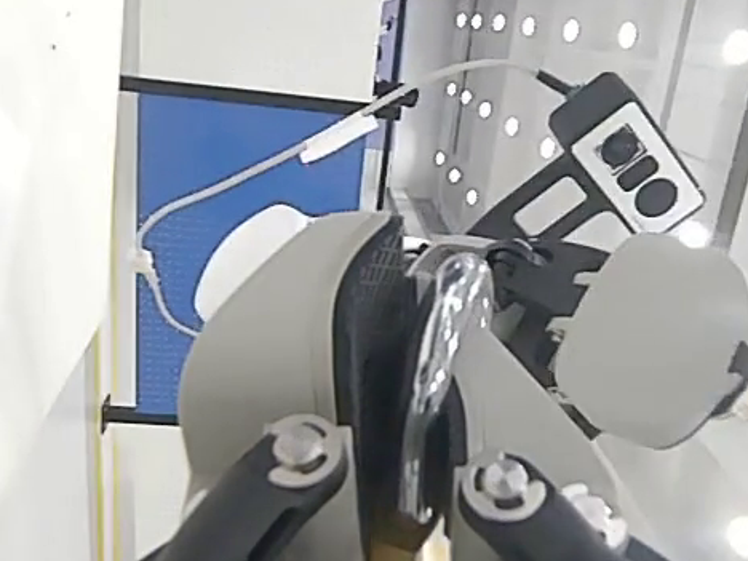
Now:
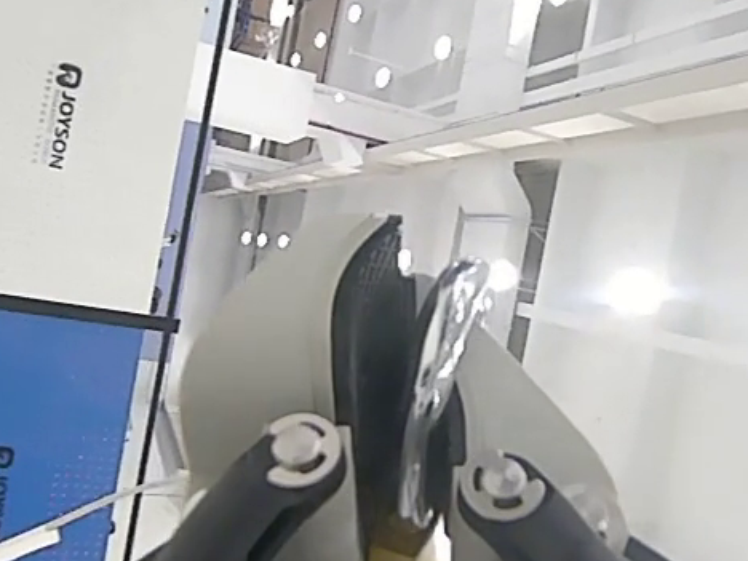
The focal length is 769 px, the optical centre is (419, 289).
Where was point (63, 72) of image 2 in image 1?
out of view
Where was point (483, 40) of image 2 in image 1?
out of view
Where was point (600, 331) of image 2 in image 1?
out of view
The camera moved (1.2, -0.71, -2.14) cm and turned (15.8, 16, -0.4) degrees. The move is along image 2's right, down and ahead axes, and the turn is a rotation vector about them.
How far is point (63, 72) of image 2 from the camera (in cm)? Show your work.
Same point in image 1: out of view, so can't triangulate
Estimated depth ~ 282.5 cm
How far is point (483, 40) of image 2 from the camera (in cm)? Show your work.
Same point in image 1: out of view, so can't triangulate
Estimated depth ~ 650.4 cm
